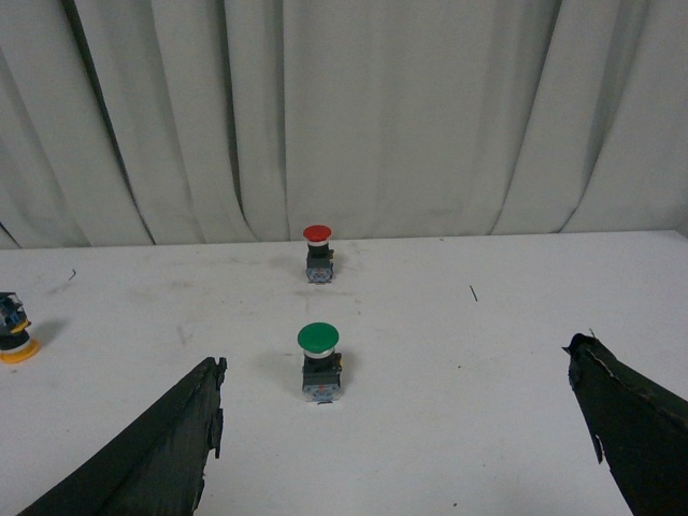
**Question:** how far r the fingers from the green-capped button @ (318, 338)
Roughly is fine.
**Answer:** 29 centimeters.

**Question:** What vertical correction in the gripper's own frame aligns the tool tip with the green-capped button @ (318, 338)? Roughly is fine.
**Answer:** 18 centimeters down.

